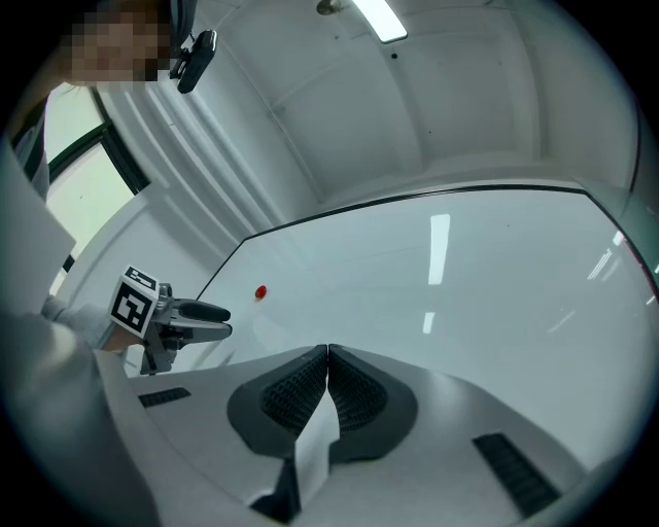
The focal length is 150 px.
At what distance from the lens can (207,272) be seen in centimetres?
101.3

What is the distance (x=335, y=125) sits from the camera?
4.548 ft

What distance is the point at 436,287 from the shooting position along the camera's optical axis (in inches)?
6.52

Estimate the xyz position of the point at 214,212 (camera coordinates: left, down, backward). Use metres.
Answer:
(0.918, -0.436, -1.056)

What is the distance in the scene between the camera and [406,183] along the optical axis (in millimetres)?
1416

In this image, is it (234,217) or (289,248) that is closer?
(289,248)

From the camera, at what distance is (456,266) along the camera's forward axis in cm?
16.8

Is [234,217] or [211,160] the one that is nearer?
[211,160]

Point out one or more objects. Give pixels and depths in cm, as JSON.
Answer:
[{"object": "magnet", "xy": [261, 292], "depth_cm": 30.9}]

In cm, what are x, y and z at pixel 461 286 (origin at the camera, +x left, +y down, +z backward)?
(-15.6, 2.4, -15.0)

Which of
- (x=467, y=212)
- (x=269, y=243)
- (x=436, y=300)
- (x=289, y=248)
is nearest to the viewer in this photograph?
(x=436, y=300)

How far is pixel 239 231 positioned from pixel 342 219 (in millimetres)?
1167

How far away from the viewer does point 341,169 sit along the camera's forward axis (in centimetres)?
177.6

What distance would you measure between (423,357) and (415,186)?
165.2 centimetres

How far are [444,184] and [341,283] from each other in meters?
1.566

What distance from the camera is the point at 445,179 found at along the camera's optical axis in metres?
1.170

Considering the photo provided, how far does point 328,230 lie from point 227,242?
1.154 metres

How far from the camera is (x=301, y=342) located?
0.653ft
